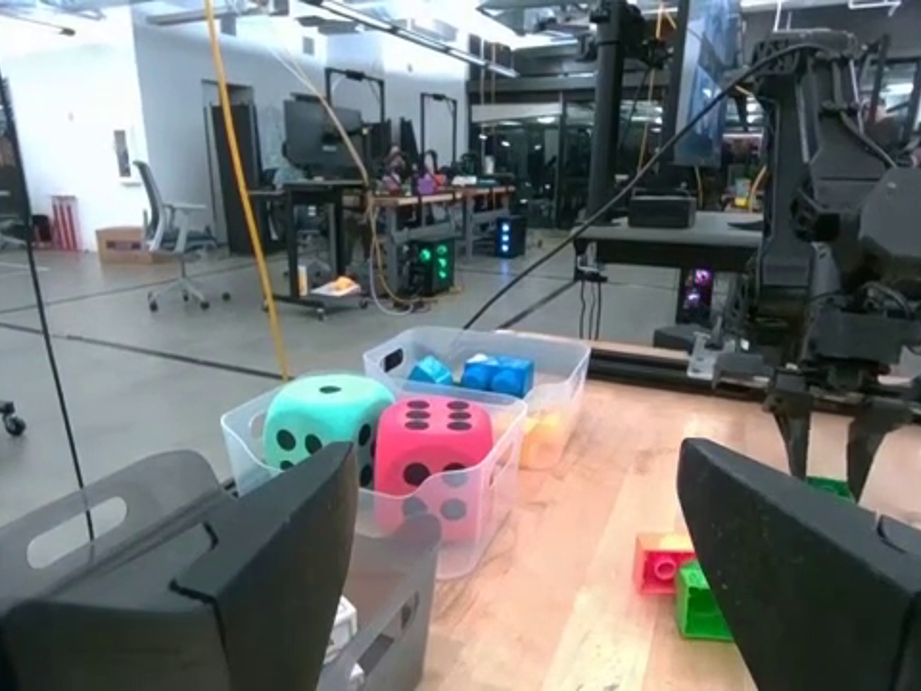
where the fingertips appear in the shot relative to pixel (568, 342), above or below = below
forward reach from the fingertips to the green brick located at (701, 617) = 18.5 centimeters
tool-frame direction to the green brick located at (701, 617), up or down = down
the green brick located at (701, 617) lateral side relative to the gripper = right
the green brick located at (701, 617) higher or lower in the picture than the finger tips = lower
